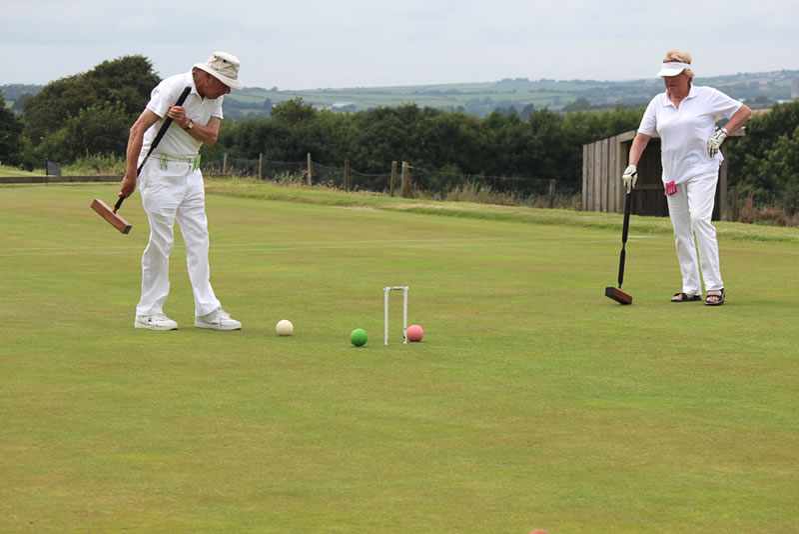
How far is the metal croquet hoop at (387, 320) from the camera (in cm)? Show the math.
Edges: (402, 285), (403, 343)
Physical span ~ 38.9 cm
Span in pixels = sqrt((403 - 402)**2 + (343 - 285)**2) = 58 px
Focal length ~ 2040 px
Depth = focal length * physical span / span in pixels = 2040 * 38.9 / 58 = 1368.2 cm
